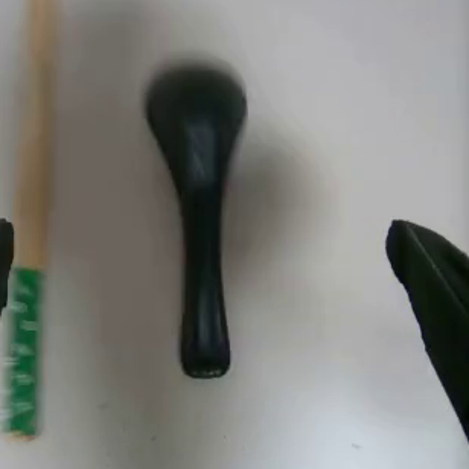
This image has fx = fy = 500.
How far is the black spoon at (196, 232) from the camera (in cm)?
23.1
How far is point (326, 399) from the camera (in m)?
0.225
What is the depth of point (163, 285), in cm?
23.4
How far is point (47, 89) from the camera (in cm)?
24.4
